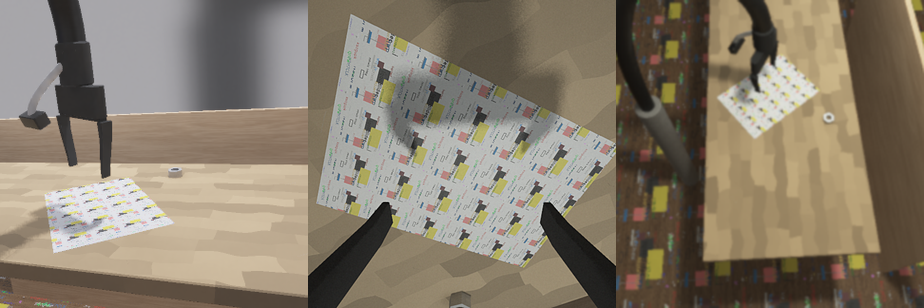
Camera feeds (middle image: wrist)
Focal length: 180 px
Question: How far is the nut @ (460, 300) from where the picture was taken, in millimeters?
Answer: 279 millimeters

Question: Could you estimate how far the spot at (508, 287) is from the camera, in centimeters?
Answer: 28.9 centimeters

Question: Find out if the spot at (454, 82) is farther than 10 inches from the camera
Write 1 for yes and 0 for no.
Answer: 0

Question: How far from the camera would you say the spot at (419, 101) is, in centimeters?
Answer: 18.1 centimeters

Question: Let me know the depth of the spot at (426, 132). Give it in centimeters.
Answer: 19.3 centimeters

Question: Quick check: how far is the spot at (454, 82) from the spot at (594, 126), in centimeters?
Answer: 15.4 centimeters

